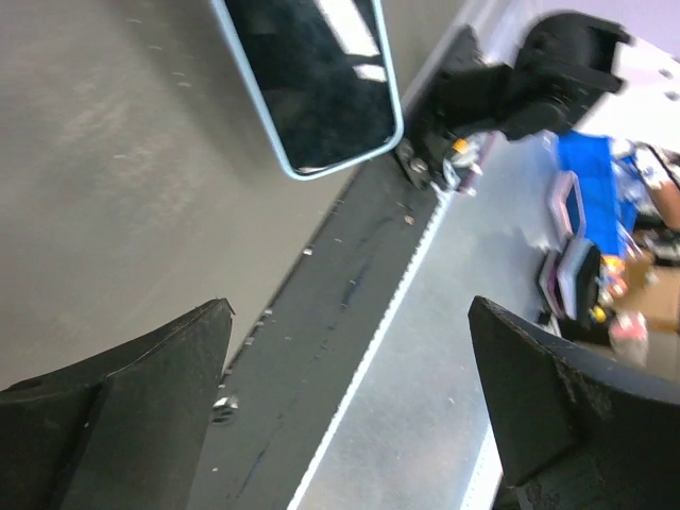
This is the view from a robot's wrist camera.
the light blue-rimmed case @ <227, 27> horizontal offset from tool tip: Left by 58 millimetres.
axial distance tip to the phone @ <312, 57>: 138 millimetres.
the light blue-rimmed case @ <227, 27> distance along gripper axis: 128 millimetres.
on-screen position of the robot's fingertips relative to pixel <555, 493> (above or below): Above.
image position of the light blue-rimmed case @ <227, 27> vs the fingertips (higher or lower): Higher.
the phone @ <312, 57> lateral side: Left.
